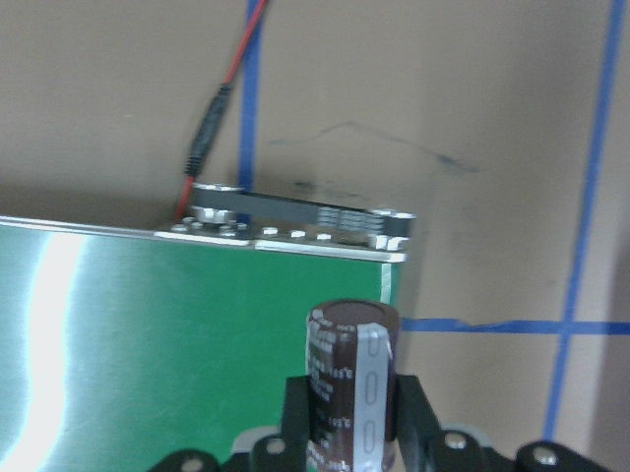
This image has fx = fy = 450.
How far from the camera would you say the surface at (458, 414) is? 32 cm
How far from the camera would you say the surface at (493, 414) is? 32 cm
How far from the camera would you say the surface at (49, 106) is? 26 cm
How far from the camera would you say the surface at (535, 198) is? 29 cm
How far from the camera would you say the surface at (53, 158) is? 26 cm
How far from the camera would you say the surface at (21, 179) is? 26 cm
